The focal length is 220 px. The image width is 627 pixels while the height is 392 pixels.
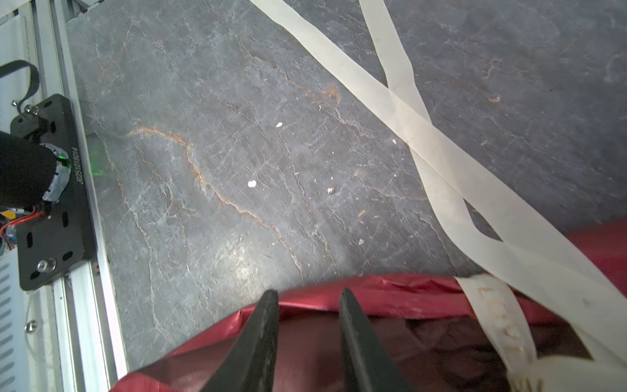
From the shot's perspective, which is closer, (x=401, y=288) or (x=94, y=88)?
(x=401, y=288)

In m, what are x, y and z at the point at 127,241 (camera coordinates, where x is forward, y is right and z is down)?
(0.207, -0.170, 0.048)

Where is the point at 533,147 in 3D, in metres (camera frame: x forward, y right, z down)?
(0.174, 0.178, -0.029)

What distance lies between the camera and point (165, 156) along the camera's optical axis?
226mm

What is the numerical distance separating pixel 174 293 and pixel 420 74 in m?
0.286

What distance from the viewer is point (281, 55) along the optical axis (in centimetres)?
23.7

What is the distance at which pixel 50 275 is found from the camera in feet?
0.651

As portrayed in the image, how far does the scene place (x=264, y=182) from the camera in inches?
7.94

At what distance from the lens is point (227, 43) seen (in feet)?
0.835

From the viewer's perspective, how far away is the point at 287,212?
191mm

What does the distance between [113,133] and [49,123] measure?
0.258 ft

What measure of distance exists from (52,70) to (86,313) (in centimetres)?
30.0

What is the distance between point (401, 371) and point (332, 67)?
0.231 m

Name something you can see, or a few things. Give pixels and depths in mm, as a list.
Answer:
- cream lettered ribbon (441, 153): 184 mm

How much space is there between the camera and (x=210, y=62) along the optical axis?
0.821 ft

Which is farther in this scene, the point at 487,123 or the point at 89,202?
the point at 89,202

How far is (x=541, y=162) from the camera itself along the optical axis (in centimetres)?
17.0

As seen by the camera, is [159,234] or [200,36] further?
[200,36]
